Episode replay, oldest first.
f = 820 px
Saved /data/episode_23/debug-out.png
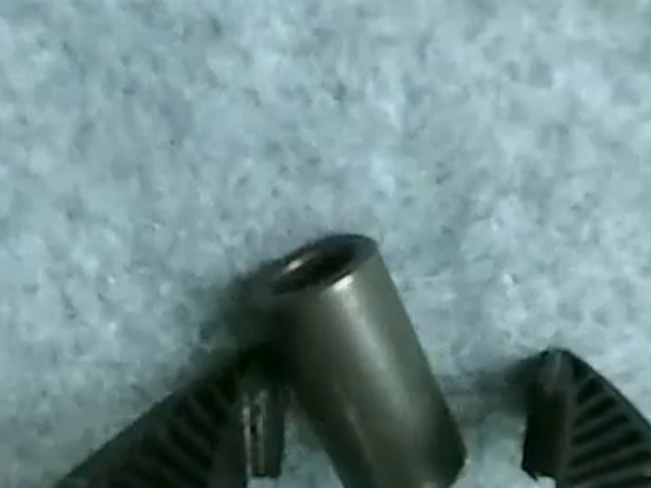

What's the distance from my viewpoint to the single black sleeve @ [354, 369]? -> approx. 0.102 m
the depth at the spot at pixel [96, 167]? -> approx. 0.109 m
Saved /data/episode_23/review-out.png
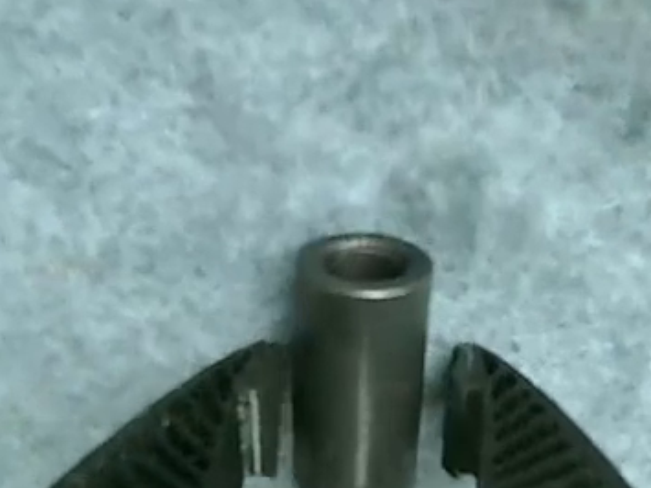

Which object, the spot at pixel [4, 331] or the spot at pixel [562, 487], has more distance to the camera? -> the spot at pixel [4, 331]
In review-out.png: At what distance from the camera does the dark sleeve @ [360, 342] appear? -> approx. 0.102 m
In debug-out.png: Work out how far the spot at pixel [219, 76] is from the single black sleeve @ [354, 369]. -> approx. 0.040 m
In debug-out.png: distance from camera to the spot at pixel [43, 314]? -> approx. 0.117 m
